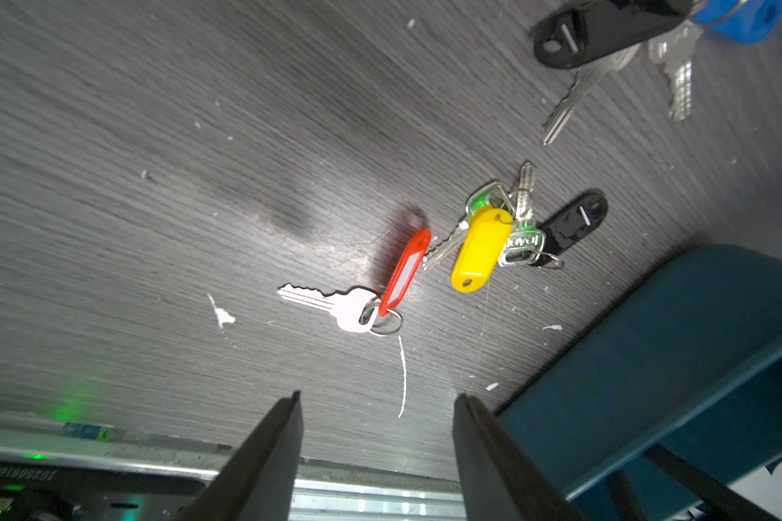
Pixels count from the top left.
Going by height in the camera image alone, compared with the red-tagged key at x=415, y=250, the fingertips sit lower.
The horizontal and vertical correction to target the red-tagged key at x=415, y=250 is 2.1 centimetres right and 2.6 centimetres up.
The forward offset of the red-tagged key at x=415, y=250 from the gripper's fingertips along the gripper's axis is 6.1 centimetres.
